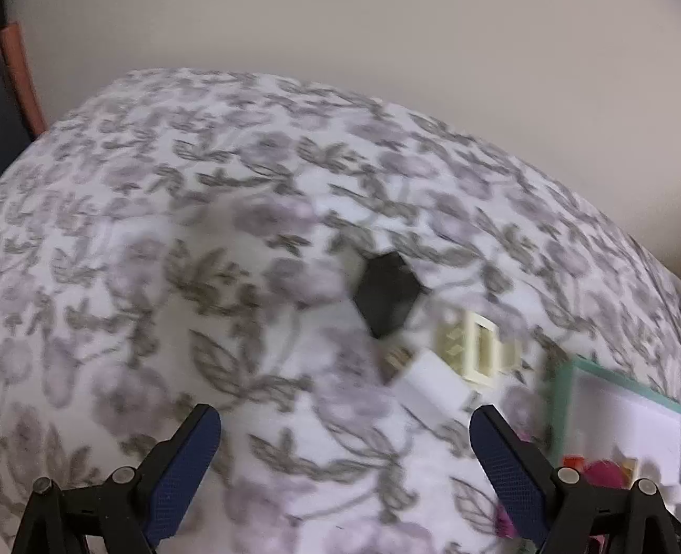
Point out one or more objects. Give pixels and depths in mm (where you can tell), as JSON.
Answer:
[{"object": "purple bar", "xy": [505, 523]}, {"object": "white charger", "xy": [432, 386], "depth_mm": 176}, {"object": "cream clip", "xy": [476, 350], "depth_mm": 208}, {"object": "black charger", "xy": [387, 294], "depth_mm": 195}]

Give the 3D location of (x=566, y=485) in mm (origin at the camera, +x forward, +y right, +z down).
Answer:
(54, 58, 51)

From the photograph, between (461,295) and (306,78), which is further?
(306,78)

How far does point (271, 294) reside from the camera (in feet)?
0.792

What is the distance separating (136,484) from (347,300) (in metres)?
0.200

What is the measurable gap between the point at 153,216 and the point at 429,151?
31.6 centimetres

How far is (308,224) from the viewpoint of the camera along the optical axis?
0.926 ft

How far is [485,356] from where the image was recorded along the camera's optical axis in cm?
20.8

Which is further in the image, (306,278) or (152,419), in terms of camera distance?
(306,278)

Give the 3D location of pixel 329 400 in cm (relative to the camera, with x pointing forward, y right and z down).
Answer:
(20.4, -0.7, 8.1)

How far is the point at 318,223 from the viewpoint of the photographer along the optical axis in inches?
11.15

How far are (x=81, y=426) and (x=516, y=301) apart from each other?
0.379m

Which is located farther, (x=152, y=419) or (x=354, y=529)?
(x=152, y=419)

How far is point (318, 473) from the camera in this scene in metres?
0.177

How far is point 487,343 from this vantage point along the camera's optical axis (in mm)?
213

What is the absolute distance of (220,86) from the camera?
1.412 ft

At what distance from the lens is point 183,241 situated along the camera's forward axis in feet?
0.852

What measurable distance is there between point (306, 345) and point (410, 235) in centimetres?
13.7
